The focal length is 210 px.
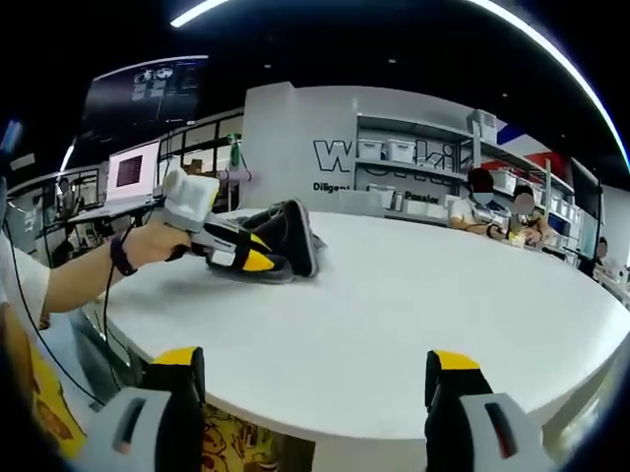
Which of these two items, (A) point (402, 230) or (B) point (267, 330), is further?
(A) point (402, 230)

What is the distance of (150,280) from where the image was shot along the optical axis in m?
0.29

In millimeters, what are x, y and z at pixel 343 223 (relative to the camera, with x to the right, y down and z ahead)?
(119, -135, 913)

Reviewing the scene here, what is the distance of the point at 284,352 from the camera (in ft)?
0.61

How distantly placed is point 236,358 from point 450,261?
0.55 meters

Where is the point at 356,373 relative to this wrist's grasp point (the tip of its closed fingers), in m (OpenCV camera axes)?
(0.026, 0.054, 0.037)

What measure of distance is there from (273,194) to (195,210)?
2.82m

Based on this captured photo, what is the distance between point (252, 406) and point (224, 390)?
1.12 inches

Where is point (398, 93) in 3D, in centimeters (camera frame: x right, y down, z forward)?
(118.6, -232.3, 215.9)

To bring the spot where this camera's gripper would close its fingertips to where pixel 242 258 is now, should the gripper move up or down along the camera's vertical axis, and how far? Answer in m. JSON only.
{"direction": "up", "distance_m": 0.049}

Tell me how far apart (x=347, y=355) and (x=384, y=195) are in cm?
233.0

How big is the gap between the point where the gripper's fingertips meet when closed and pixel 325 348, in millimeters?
81

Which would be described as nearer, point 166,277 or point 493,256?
point 166,277

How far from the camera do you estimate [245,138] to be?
8.614ft

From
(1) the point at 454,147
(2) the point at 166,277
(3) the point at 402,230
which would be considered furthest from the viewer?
(1) the point at 454,147

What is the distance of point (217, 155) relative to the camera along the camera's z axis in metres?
3.42

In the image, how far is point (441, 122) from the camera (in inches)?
84.32

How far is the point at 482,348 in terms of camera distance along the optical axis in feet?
0.56

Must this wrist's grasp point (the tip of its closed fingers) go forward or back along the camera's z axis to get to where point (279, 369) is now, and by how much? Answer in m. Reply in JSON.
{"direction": "forward", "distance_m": 0.038}

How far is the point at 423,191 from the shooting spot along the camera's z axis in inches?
98.95

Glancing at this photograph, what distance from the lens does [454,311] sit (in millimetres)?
255

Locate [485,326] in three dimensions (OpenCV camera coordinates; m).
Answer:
(0.242, 0.104, 0.208)

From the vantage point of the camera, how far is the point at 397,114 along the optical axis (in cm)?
227.5

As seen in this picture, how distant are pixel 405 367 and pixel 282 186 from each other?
295.5cm

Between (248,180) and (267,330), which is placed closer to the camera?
(267,330)

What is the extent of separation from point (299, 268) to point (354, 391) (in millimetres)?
231

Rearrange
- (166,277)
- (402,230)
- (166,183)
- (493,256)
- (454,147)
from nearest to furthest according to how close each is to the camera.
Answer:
(166,183) < (166,277) < (493,256) < (402,230) < (454,147)
